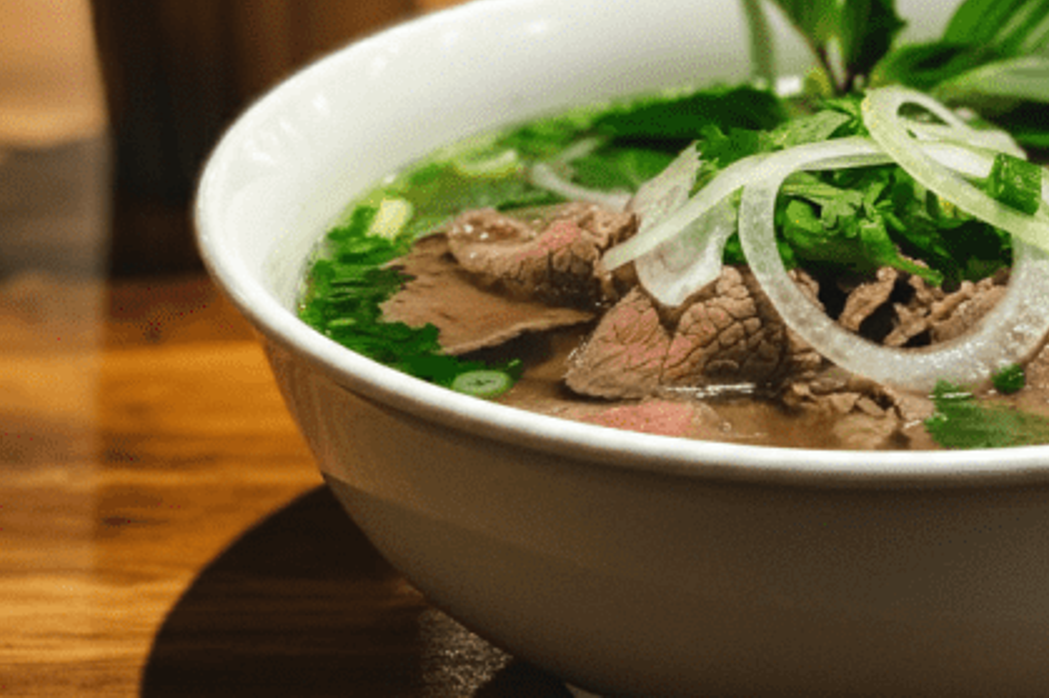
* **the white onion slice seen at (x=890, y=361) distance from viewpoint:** 17 in.
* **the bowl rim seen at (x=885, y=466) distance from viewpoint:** 15 in.
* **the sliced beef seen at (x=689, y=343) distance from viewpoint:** 17 in.
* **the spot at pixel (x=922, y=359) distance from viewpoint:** 17 in.
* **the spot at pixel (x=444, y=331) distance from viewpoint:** 18 in.
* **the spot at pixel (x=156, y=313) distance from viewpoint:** 22 in.
